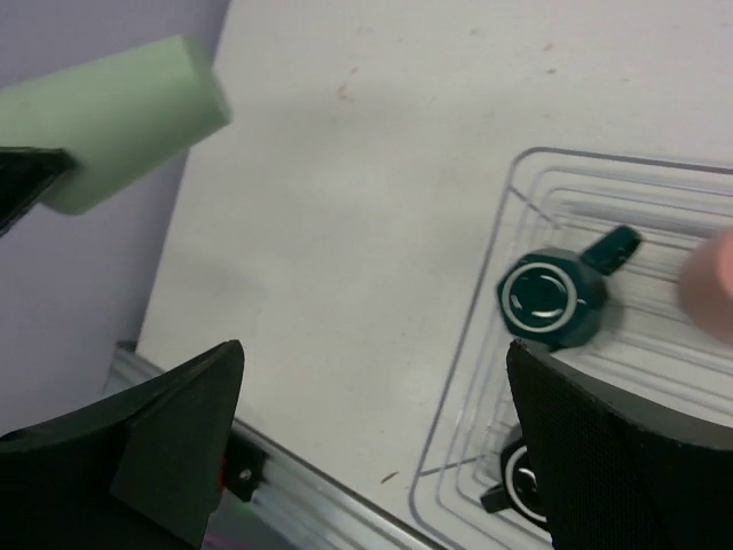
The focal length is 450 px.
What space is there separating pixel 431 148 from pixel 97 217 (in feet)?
1.76

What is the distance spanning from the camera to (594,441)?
8.7cm

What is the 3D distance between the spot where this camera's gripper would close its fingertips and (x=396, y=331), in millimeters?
361

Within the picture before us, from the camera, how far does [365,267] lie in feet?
1.77

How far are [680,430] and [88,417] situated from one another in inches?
4.14

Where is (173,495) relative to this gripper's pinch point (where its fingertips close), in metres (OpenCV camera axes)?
(-0.043, 0.029, -0.051)

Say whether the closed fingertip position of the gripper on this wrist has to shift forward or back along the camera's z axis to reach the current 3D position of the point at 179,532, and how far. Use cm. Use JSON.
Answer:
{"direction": "back", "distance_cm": 4.8}

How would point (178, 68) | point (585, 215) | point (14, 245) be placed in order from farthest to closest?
point (14, 245)
point (585, 215)
point (178, 68)

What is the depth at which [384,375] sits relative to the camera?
509mm

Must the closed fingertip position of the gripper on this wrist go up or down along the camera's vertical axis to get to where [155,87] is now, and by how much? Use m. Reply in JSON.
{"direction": "up", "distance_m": 0.133}

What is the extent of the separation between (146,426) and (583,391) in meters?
0.09

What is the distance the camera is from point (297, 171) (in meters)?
0.62

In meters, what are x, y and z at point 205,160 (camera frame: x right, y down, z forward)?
(-0.278, -0.198, 0.733)

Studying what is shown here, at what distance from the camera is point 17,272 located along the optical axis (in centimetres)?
63.5

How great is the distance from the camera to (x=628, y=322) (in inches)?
15.31

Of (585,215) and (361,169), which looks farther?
(361,169)

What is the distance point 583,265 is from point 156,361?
2.214ft

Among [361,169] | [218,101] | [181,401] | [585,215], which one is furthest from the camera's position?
[361,169]

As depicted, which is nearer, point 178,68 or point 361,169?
point 178,68

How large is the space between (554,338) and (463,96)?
322mm

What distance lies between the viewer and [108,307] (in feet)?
2.48

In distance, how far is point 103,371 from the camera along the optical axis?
2.552 feet

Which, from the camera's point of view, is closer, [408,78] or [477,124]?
[477,124]

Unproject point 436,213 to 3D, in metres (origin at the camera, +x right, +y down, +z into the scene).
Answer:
(0.068, -0.076, 0.500)

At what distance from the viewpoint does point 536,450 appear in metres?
0.12

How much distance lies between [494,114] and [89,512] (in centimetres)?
49.4

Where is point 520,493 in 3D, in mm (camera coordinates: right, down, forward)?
(94, 137, 291)
